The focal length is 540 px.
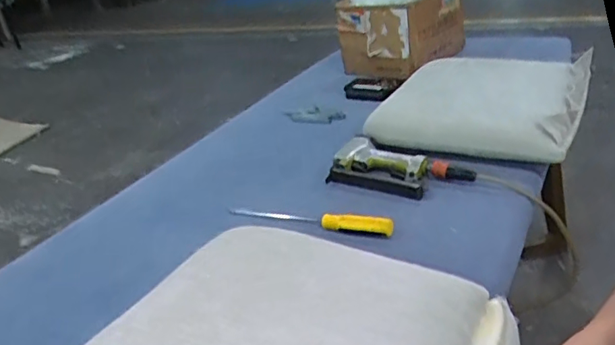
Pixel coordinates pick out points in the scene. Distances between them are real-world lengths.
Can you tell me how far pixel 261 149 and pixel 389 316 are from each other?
2.190ft

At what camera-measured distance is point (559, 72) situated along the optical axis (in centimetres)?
112.0

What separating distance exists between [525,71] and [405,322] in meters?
0.762

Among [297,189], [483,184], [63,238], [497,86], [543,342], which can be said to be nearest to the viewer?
[483,184]

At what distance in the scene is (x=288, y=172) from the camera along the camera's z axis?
1210 millimetres

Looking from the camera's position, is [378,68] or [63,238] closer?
[63,238]

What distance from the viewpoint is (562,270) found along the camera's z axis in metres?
1.656

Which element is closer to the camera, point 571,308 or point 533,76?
point 533,76

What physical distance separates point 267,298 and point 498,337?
0.844 feet

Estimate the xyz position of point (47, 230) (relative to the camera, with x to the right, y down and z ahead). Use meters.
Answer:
(-1.255, 0.278, 2.605)

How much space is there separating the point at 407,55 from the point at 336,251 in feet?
2.626

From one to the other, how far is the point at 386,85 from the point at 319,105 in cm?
18.8

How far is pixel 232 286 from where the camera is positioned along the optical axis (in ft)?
2.079

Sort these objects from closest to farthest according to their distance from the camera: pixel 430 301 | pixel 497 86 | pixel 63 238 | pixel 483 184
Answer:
pixel 430 301 → pixel 483 184 → pixel 63 238 → pixel 497 86

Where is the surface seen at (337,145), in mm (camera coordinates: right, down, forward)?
(70, -62, 1261)

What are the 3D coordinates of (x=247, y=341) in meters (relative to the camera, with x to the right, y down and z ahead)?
(-0.062, 0.175, 0.559)

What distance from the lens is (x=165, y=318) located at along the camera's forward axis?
0.604 metres

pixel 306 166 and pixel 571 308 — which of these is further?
pixel 571 308

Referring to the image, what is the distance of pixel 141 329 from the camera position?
596 millimetres

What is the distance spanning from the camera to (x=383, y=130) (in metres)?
1.042

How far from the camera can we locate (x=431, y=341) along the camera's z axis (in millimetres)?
538

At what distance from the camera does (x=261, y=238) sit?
28.60 inches

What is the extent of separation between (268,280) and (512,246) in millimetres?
370
